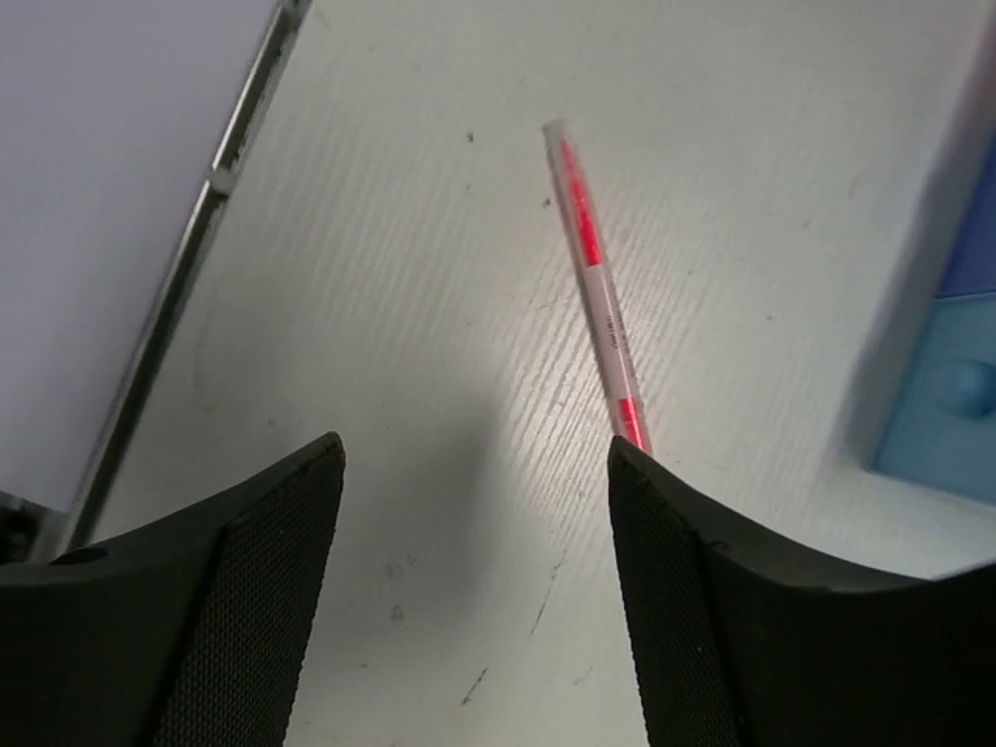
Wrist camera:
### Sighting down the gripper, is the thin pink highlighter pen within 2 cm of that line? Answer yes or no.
No

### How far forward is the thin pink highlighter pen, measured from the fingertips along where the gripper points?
The thin pink highlighter pen: 9.6 cm.

